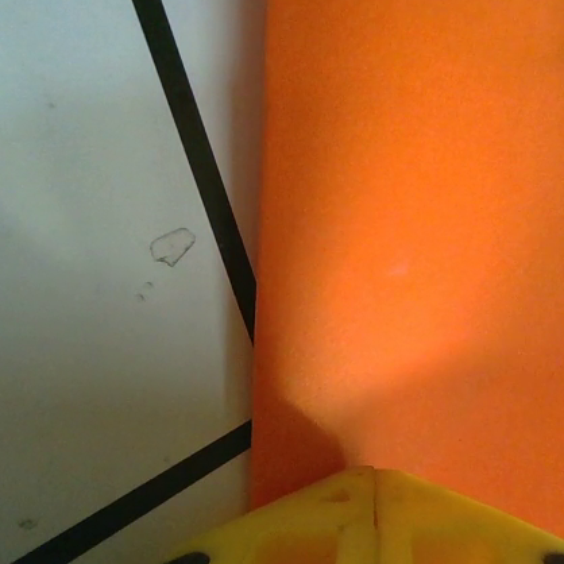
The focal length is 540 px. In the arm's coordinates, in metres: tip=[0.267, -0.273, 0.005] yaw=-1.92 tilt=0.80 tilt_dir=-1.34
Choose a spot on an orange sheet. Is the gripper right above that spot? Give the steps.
Orange sheet: pixel (420, 351)
Where the gripper would land: (358, 494)
Offset right in the picture ~ 0.013 m
Offset up in the picture ~ 0.025 m
Picture right, in the arm's axes = (cos(yaw), sin(yaw)) = (cos(-1.92), sin(-1.92)) = (-0.342, -0.940)
Picture up, in the arm's axes = (-sin(yaw), cos(yaw)) = (0.940, -0.342)
Move = offset right * picture right + offset up * picture up = 0.013 * (-0.342, -0.940) + 0.025 * (0.940, -0.342) = (0.019, -0.021) m
Goal = tip + move = (0.267, -0.273) + (0.019, -0.021) = (0.286, -0.294) m
Distance to move = sqrt(0.019**2 + (-0.021)**2) = 0.028 m
Lined up (within 0.02 m)? 0.028 >= 0.02, so no
